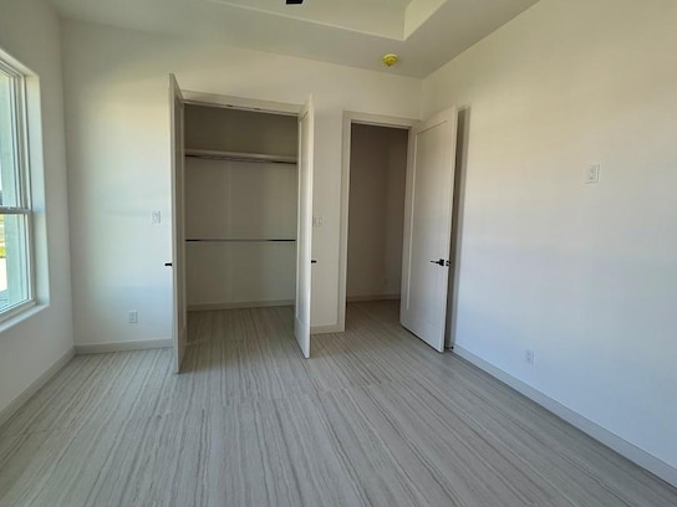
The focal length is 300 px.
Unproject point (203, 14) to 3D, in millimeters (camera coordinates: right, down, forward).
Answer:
(-1088, -1926, 2276)

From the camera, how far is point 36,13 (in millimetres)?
1972

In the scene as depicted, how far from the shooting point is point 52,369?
2305 millimetres

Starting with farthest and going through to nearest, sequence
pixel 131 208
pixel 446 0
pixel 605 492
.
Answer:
pixel 131 208
pixel 446 0
pixel 605 492

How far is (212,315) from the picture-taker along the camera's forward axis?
393 cm

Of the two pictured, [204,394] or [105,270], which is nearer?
[204,394]

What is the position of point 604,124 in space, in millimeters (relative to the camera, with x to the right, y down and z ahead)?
(1602, -792, 1909)

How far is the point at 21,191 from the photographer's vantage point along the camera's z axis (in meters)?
2.04

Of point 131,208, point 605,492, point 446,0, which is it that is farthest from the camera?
point 131,208

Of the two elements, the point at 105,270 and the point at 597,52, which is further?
the point at 105,270

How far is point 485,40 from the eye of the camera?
263 centimetres

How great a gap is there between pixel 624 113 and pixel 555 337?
1.46 metres

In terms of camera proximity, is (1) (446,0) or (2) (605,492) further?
(1) (446,0)

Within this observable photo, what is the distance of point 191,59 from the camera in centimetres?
265

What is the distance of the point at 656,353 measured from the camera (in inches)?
69.3

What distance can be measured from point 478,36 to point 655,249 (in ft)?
6.99

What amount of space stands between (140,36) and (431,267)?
3494 mm

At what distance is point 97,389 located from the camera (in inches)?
86.9

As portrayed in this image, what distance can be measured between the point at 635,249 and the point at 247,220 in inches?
150

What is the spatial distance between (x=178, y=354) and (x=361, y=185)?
339 cm

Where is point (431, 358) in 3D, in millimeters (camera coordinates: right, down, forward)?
(870, 990, 3017)

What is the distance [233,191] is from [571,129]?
11.7 ft

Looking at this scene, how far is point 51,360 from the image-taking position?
229cm
